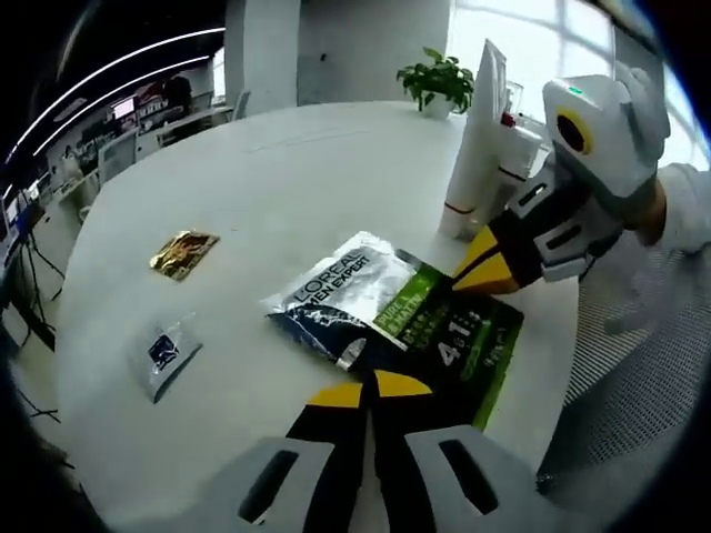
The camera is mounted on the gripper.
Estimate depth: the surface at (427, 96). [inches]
Close to 31.3 in.
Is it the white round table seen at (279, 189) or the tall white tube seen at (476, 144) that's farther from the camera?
The white round table is the farther one.
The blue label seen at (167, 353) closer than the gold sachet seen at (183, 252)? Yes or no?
Yes.
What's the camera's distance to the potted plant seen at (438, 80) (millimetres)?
I'd say 714 mm.
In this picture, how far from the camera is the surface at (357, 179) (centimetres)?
Roughly 30.5 cm from the viewpoint.
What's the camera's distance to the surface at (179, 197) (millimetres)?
Looks like 274 mm.
